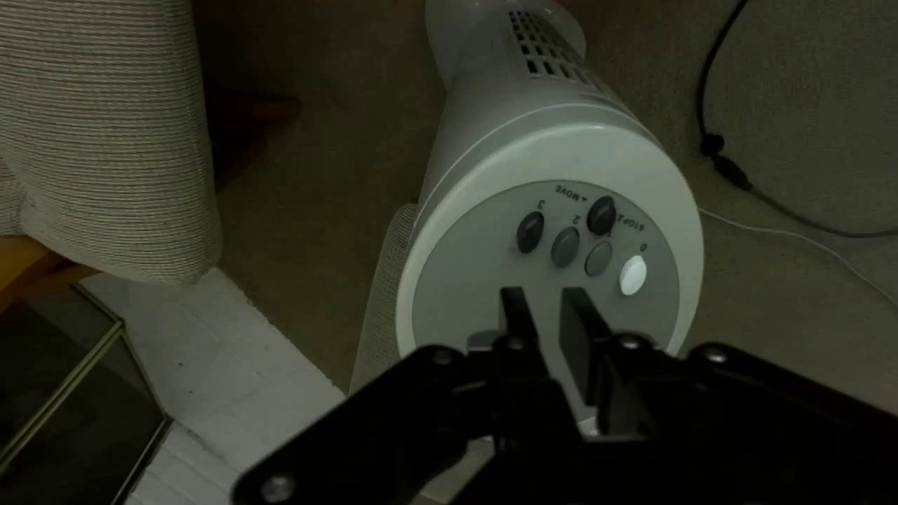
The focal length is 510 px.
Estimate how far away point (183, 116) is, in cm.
48.9
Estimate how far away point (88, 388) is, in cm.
117.9
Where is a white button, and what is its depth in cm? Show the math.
Pixel: (632, 275)
Edges: (623, 294), (642, 257)
Size in the image = sqrt((642 - 623)^2 + (294 - 257)^2) = 42 px
Real size ≈ 1.9 cm
Depth = focal length * real size / size in the image = 510 * 1.9 / 42 = 23.1 cm
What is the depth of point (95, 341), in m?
1.186
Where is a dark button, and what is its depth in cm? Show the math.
Pixel: (531, 232)
Edges: (525, 252), (533, 212)
Size in the image = sqrt((533 - 525)^2 + (252 - 212)^2) = 41 px
Real size ≈ 1.8 cm
Depth = focal length * real size / size in the image = 510 * 1.8 / 41 = 22.4 cm
